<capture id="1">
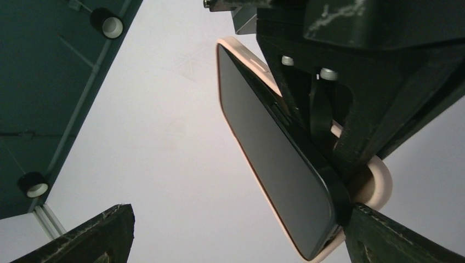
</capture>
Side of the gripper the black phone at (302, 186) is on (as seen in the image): right
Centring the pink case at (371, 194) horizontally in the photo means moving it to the left.
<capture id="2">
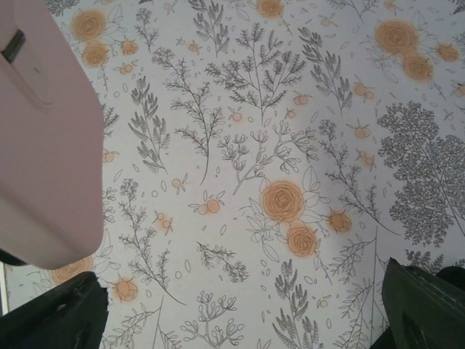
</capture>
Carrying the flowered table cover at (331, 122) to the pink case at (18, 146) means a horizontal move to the left in the frame.
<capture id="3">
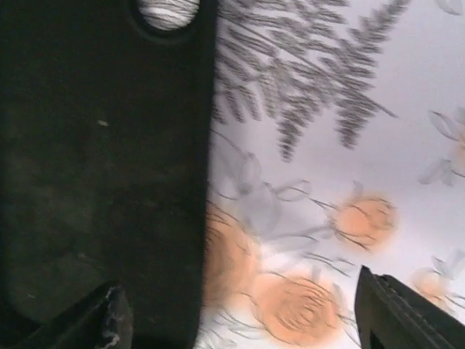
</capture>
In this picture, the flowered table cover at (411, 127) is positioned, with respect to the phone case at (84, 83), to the right.
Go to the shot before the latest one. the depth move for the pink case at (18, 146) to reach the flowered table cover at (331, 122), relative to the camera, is farther
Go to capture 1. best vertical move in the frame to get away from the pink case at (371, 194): down
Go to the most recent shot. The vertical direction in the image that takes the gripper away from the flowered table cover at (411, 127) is down.
